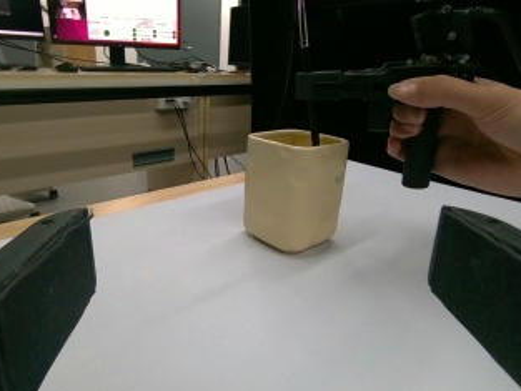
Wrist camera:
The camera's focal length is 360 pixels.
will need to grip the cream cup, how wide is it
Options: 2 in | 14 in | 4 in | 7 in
4 in
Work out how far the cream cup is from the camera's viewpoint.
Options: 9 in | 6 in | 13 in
13 in
